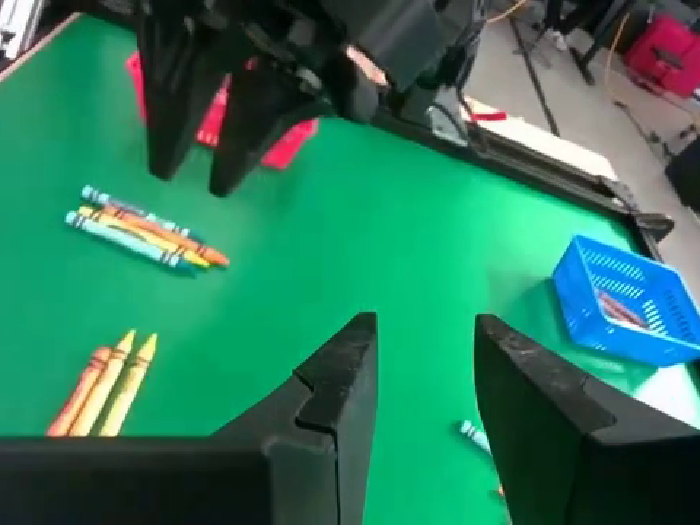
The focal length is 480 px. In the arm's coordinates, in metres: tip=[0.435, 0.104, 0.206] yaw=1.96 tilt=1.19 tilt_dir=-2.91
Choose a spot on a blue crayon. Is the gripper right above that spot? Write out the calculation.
Blue crayon: at (78, 220)
Where the gripper would land: below the image
Gap right in the image ≈ -0.163 m
Gap up in the image ≈ 0.179 m
Image right, in the arm's axes = (cos(yaw), sin(yaw)) = (cos(1.96), sin(1.96)) = (-0.379, 0.925)
Image up, in the arm's axes = (-sin(yaw), cos(yaw)) = (-0.925, -0.379)
Move = gap right × image right + gap up × image up = -0.163 × (-0.379, 0.925) + 0.179 × (-0.925, -0.379) = (-0.104, -0.219) m
New position = tip + move = (0.435, 0.104) + (-0.104, -0.219) = (0.331, -0.115) m
Length of the move = √((-0.104)² + (-0.219)²) = 0.242 m
Lined up (within 0.02 m)? 0.242 ≥ 0.02, so no
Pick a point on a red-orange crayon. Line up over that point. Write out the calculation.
Red-orange crayon: at (210, 254)
Where the gripper would land: below the image
Gap right in the image ≈ -0.075 m
Gap up in the image ≈ 0.183 m
Image right, in the arm's axes = (cos(yaw), sin(yaw)) = (cos(1.96), sin(1.96)) = (-0.379, 0.925)
Image up, in the arm's axes = (-sin(yaw), cos(yaw)) = (-0.925, -0.379)
Move = gap right × image right + gap up × image up = -0.075 × (-0.379, 0.925) + 0.183 × (-0.925, -0.379) = (-0.141, -0.139) m
New position = tip + move = (0.435, 0.104) + (-0.141, -0.139) = (0.294, -0.035) m
Length of the move = √((-0.141)² + (-0.139)²) = 0.198 m
Lined up before the move (within 0.02 m)? 0.198 ≥ 0.02, so no
